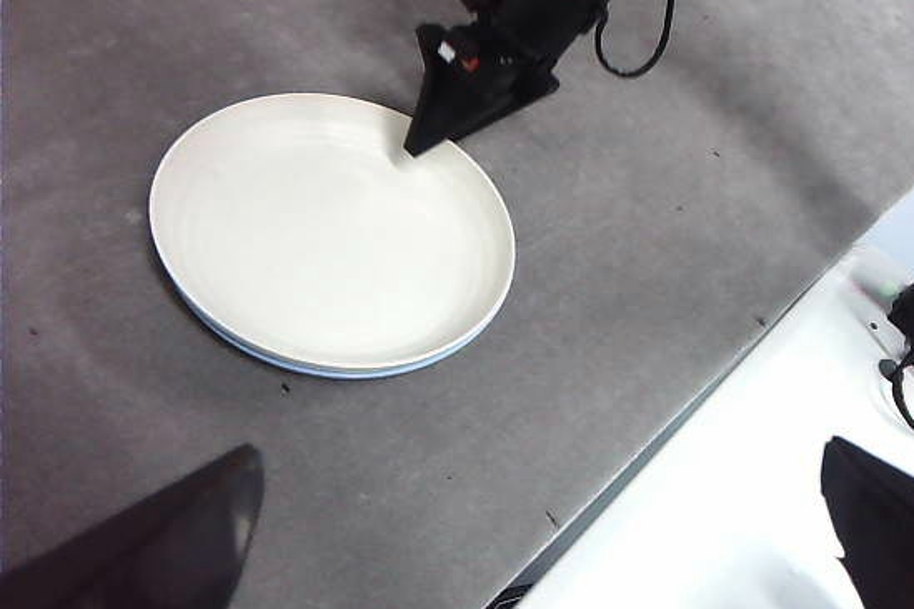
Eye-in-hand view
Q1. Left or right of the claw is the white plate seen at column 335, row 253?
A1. The answer is left.

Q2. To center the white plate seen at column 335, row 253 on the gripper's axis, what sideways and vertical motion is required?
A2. The gripper should go 12.8 centimeters left and 7.4 centimeters down.

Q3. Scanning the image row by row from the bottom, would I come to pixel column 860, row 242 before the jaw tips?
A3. No.

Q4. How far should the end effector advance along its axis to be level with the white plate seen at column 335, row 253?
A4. 33.0 centimeters from the fingertips.

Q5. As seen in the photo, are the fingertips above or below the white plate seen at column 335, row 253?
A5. In the photo, the fingertips are below the white plate seen at column 335, row 253.

